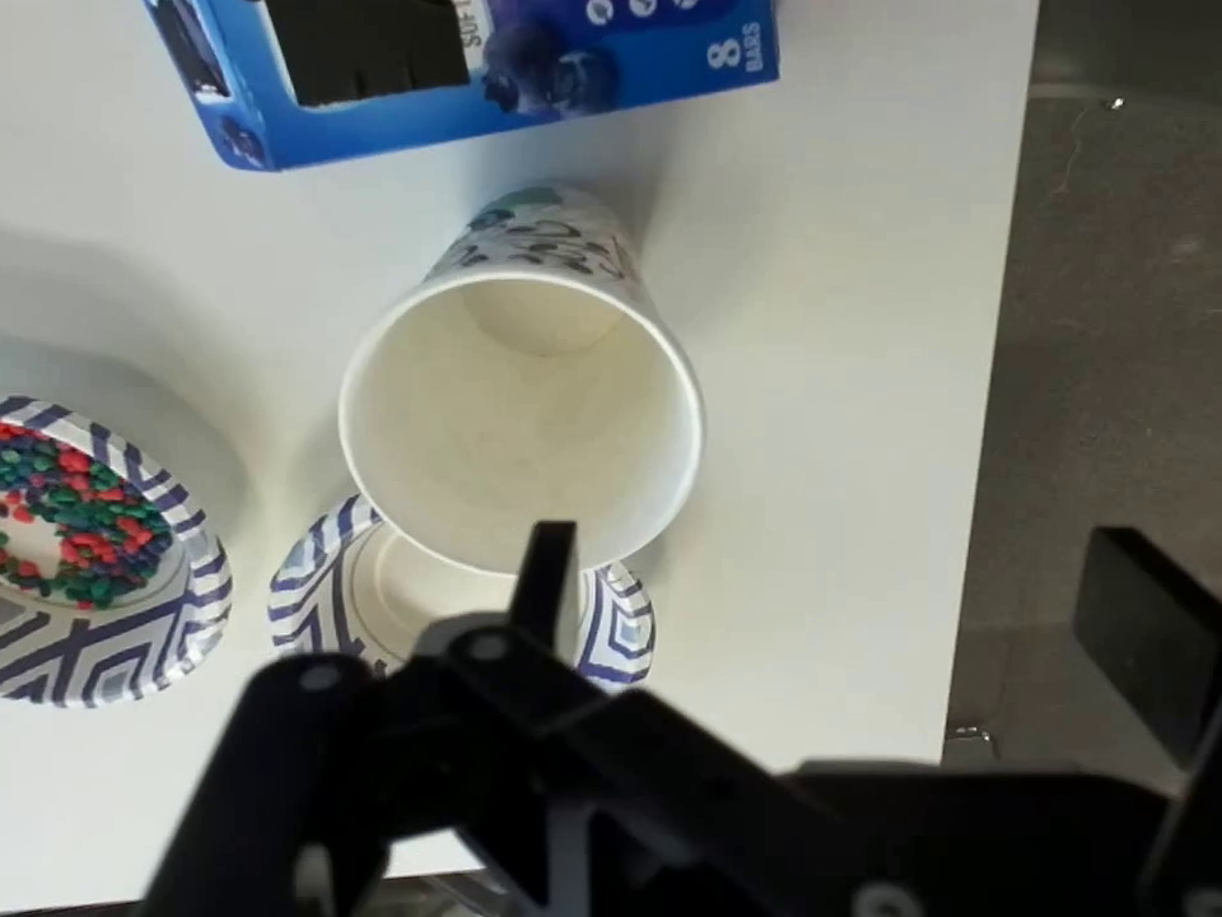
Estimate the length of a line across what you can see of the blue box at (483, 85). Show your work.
Real span ≈ 15.6 cm
Endpoints: (185, 85), (752, 85)
Apparent span = 752 - 185 = 567 px
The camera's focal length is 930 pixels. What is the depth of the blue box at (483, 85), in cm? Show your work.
Distance from the camera = focal length × real span / apparent span = 930 × 15.6 / 567 = 25.6 cm
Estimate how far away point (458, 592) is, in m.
0.404
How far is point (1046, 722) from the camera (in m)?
1.623
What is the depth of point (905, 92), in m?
0.299
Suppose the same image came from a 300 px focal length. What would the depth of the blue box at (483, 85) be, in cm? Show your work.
Distance from the camera = focal length × real span / apparent span = 300 × 15.6 / 567 = 8.3 cm
